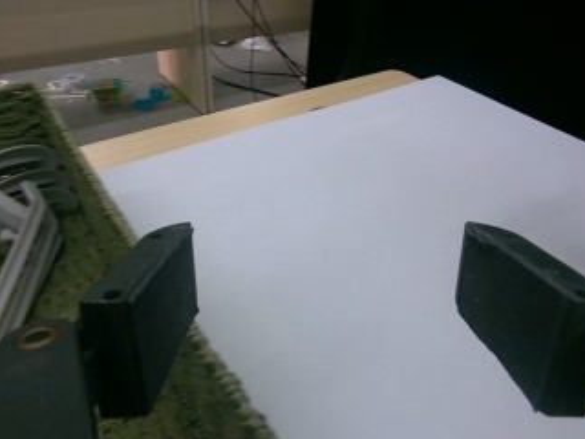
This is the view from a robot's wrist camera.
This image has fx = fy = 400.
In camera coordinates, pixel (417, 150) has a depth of 50.7 centimeters.
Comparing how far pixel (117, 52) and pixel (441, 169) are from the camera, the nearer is pixel (441, 169).
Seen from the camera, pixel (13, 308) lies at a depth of 26.9 centimeters.
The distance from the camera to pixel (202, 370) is 15.8 centimeters.
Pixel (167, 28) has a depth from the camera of 143.2 centimeters.
